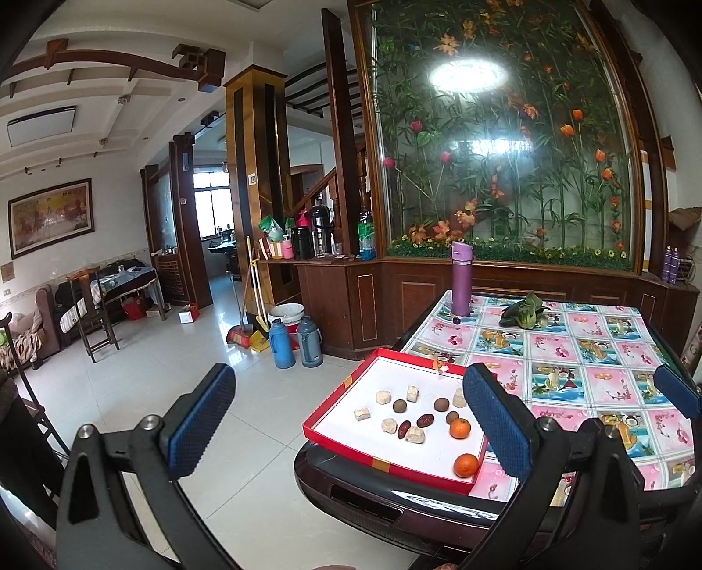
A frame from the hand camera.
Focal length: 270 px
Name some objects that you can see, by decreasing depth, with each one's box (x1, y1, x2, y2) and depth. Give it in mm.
white bucket: [268, 303, 304, 326]; 2053 mm
blue thermos: [297, 315, 323, 367]; 1844 mm
blue thermos: [269, 319, 295, 369]; 1839 mm
purple water bottle: [451, 241, 473, 317]; 718 mm
white candy: [376, 390, 391, 405]; 432 mm
white candy: [452, 388, 467, 408]; 400 mm
brown round nut: [434, 398, 450, 412]; 397 mm
brown round nut: [416, 413, 434, 428]; 369 mm
white candy: [381, 418, 398, 434]; 366 mm
white candy: [405, 426, 425, 444]; 334 mm

